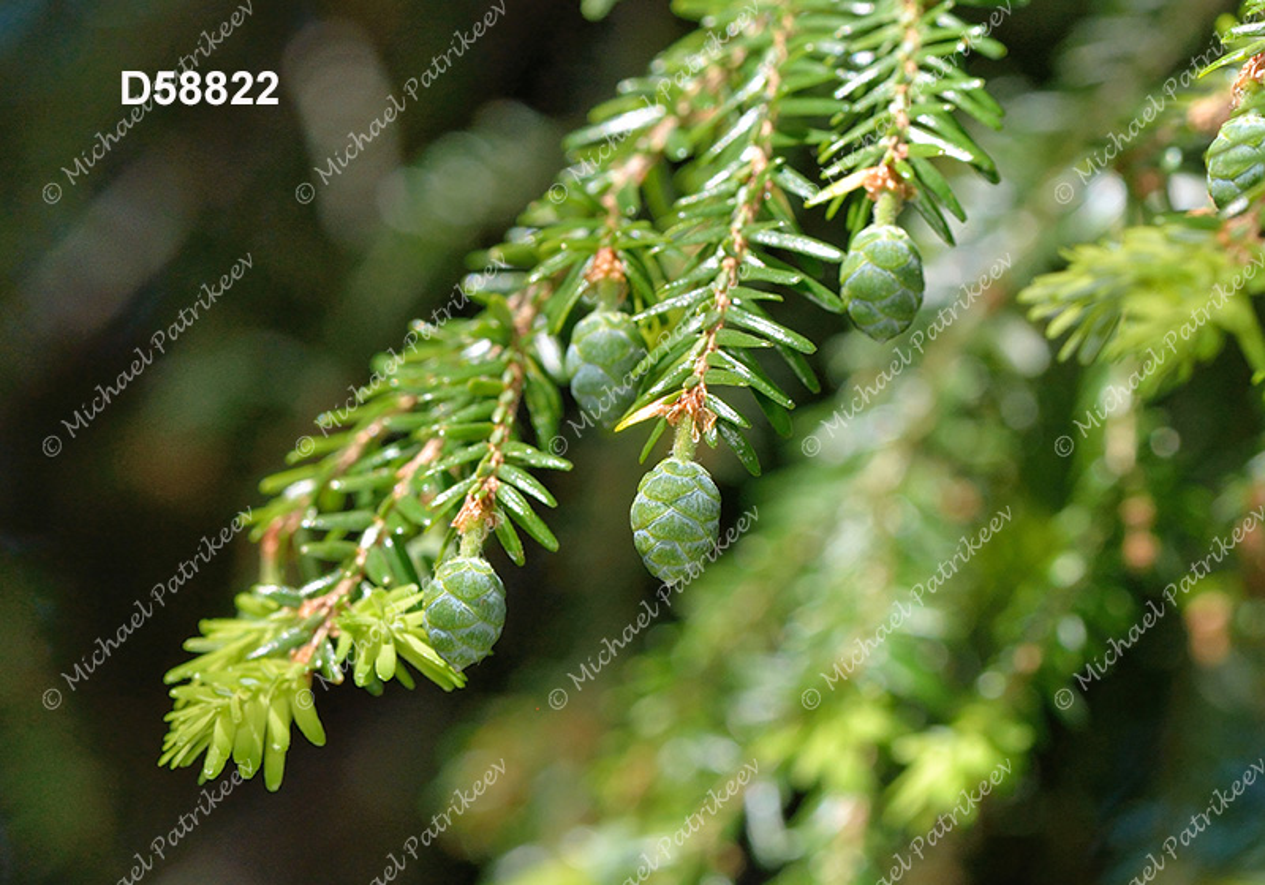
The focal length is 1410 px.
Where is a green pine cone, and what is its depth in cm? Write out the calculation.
Location: (675, 519)
Opposite edges: (669, 583), (680, 459)
Size in the image = √((680 - 669)² + (583 - 459)²) = 124 px
Real size ≈ 1.5 cm
Depth = focal length × real size / size in the image = 1410 × 1.5 / 124 = 17.1 cm
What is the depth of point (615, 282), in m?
0.199
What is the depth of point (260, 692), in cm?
18.7
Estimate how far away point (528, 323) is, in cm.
21.9
